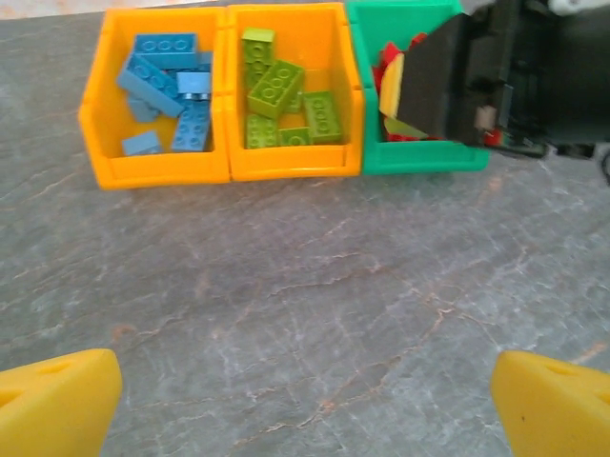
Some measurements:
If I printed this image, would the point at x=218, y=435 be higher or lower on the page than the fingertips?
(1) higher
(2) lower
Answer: 2
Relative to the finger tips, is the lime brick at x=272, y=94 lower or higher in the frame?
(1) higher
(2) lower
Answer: 1
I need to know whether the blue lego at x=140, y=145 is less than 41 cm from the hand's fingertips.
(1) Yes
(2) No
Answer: 1
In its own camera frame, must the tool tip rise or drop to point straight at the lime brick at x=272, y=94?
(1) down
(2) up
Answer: 2
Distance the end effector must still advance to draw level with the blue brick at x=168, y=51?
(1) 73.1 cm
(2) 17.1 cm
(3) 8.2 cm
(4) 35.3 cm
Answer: 4
